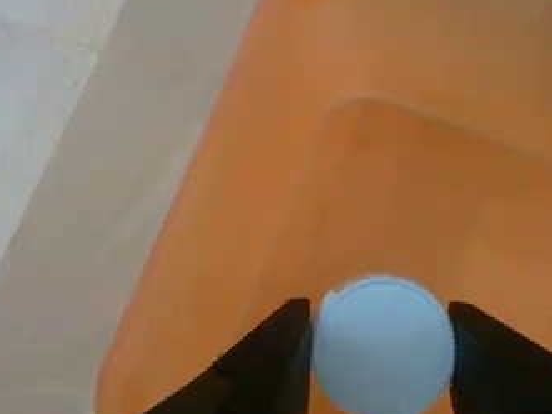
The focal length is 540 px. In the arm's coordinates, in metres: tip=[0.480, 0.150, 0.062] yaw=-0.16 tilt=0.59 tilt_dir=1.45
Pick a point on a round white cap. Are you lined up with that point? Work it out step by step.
Round white cap: at (382, 346)
Going straight down, the gripper lands at: (384, 329)
Gap right in the picture ≈ -0.001 m
Gap up in the picture ≈ -0.004 m
Picture right, in the arm's axes = (cos(yaw), sin(yaw)) = (cos(-0.16), sin(-0.16)) = (0.987, -0.159)
Picture up, in the arm's axes = (-sin(yaw), cos(yaw)) = (0.159, 0.987)
Move = gap right × picture right + gap up × picture up = -0.001 × (0.987, -0.159) + (-0.004) × (0.159, 0.987) = (-0.002, -0.004) m
Target = tip + move = (0.480, 0.150) + (-0.002, -0.004) = (0.478, 0.146) m
Length of the move = √((-0.002)² + (-0.004)²) = 0.004 m
Lined up (within 0.02 m)? 0.004 < 0.02, so yes
